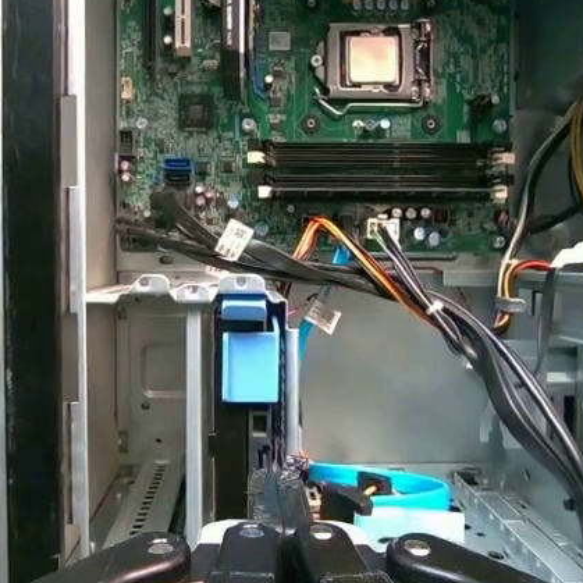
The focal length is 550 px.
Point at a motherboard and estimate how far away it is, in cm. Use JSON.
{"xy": [305, 77], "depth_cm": 34.0}
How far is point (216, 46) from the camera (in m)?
0.338
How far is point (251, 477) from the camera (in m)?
0.192
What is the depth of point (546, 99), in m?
0.330
